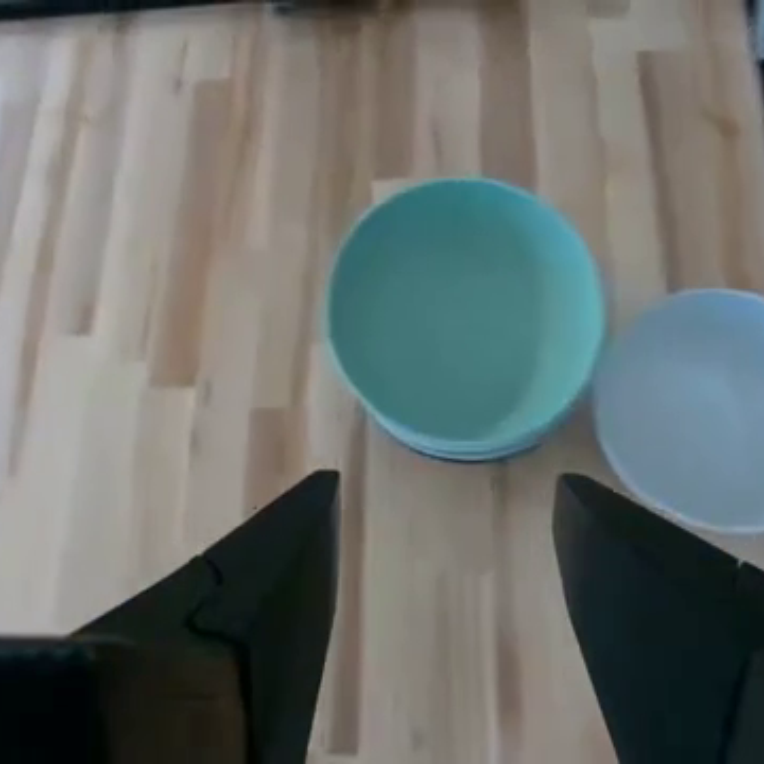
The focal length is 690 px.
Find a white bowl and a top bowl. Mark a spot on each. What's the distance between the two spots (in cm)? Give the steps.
White bowl: at (728, 412), depth ≈ 45.7 cm
Top bowl: at (465, 298), depth ≈ 37.7 cm
Gap in the image plane ≈ 19.5 cm
Depth gap = 45.7 − 37.7 = 8.0 cm
Distance = √(gap in the image plane² + depth gap²) = √(19.5² + 8.0²) = 21.1 cm
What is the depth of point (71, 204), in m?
0.588
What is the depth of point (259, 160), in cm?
58.4
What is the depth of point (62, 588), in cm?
48.6
